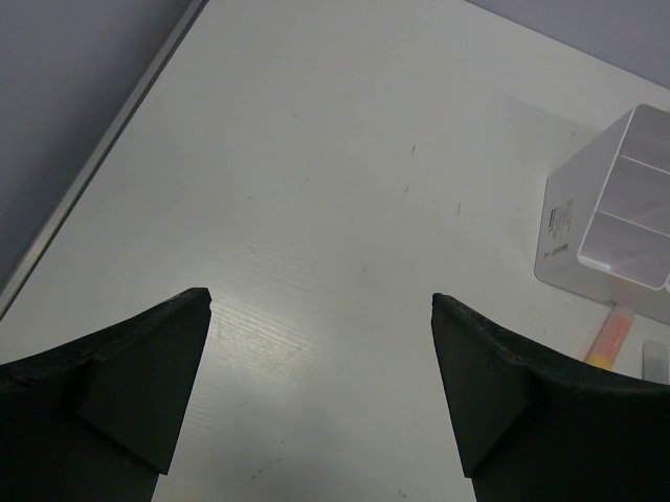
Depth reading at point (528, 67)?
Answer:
54.9 cm
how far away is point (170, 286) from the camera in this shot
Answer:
39.0 cm
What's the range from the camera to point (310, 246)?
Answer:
42.4 cm
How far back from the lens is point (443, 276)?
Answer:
43.8 cm
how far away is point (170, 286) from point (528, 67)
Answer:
52.8 cm
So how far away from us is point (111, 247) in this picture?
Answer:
39.2 cm
